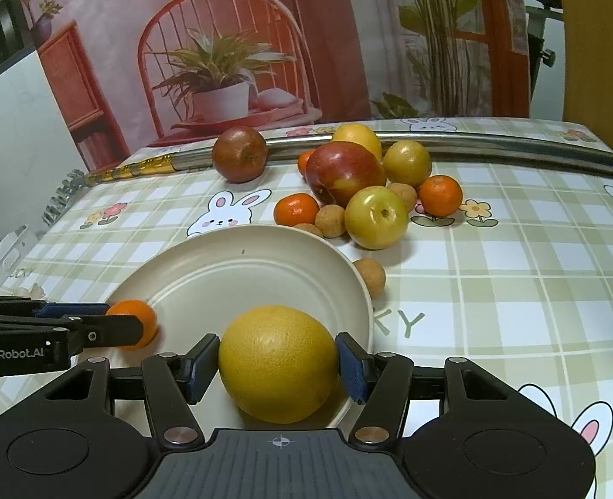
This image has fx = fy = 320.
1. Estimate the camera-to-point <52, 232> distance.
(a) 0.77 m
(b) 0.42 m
(b)
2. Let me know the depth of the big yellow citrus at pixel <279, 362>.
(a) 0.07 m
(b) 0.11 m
(b)
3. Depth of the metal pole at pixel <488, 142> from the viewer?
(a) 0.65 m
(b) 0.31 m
(b)
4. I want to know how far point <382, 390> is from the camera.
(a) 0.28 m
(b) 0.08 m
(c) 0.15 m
(b)
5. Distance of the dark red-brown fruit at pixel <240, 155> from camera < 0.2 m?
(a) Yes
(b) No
(b)
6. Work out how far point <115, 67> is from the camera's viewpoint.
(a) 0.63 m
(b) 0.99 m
(a)
